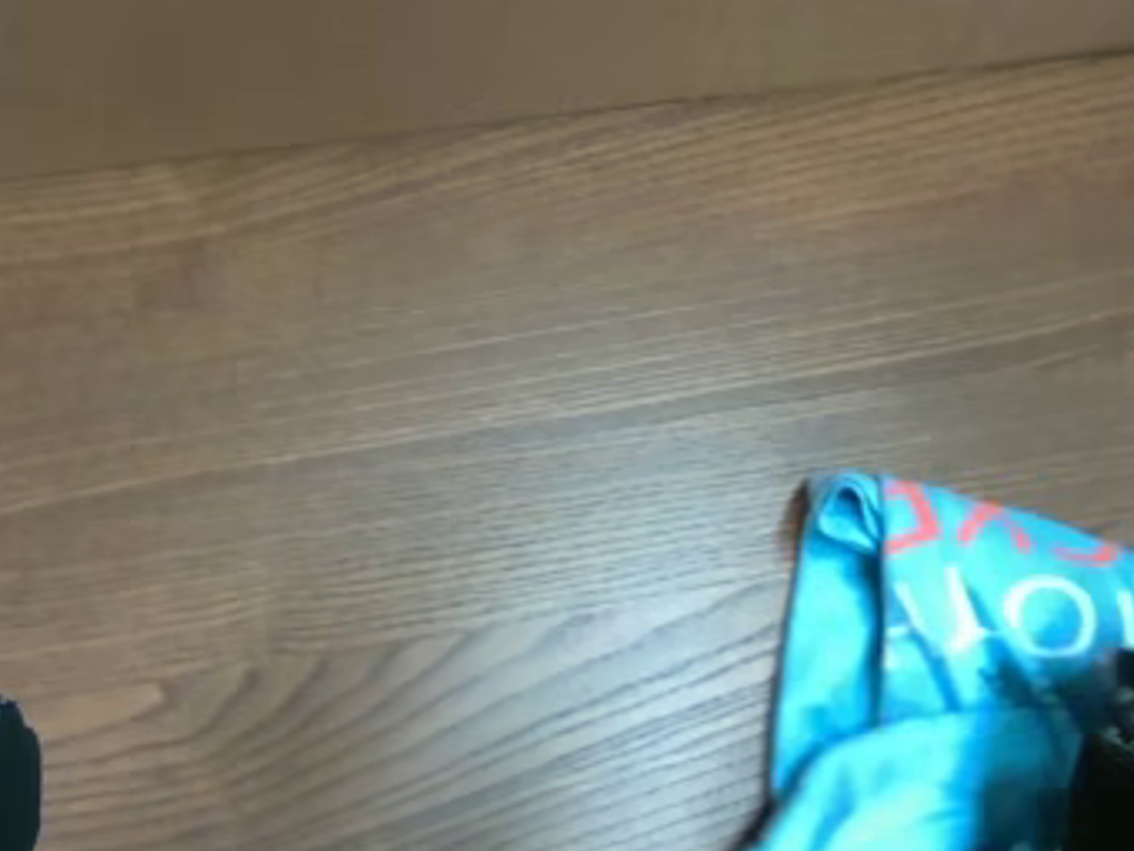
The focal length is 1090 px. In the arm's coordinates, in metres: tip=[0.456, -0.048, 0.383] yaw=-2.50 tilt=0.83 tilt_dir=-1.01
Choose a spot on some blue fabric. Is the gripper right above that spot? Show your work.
Blue fabric: at (962, 612)
Going straight down, the gripper lands at: (473, 784)
Gap right in the picture ≈ 0.209 m
Gap up in the picture ≈ 0.073 m
Picture right, in the arm's axes = (cos(yaw), sin(yaw)) = (cos(-2.50), sin(-2.50)) = (-0.801, -0.598)
Picture up, in the arm's axes = (-sin(yaw), cos(yaw)) = (0.598, -0.801)
Move = gap right * picture right + gap up * picture up = 0.209 * (-0.801, -0.598) + 0.073 * (0.598, -0.801) = (-0.124, -0.183) m
Goal = tip + move = (0.456, -0.048) + (-0.124, -0.183) = (0.332, -0.231) m
Length of the move = sqrt((-0.124)^2 + (-0.183)^2) = 0.221 m
Lined up (within 0.02 m)? 0.221 >= 0.02, so no
